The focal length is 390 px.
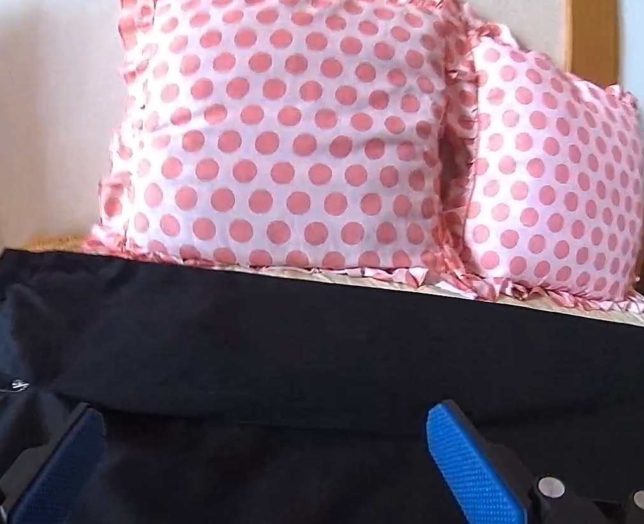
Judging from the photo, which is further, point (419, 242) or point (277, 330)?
point (419, 242)

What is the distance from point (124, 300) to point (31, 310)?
95 mm

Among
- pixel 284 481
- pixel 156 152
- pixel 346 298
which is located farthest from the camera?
pixel 156 152

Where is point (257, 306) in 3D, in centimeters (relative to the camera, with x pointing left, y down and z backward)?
(5.9, 4.1, -35.5)

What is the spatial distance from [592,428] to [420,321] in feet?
0.626

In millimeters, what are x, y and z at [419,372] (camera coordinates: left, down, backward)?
(-74, 80, -276)

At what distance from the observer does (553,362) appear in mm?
298

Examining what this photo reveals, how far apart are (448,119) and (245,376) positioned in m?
0.475

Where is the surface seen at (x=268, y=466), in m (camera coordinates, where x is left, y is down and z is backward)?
(0.028, 0.116, -0.200)

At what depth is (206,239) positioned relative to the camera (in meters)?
0.450

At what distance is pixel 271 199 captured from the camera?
17.73 inches

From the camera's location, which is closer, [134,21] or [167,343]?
[167,343]

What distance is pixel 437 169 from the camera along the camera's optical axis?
0.518 metres

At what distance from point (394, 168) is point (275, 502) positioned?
406 mm

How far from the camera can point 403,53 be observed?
462 millimetres

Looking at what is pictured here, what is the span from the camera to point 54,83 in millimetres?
469

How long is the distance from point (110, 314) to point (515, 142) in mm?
548

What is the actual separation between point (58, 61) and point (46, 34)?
60 mm

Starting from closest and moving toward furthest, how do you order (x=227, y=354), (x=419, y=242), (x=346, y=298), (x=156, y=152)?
1. (x=227, y=354)
2. (x=346, y=298)
3. (x=156, y=152)
4. (x=419, y=242)

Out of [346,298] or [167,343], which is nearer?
[167,343]

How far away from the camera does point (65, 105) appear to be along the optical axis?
19.11 inches

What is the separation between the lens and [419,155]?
0.492 metres

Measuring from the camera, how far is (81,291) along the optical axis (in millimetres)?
338
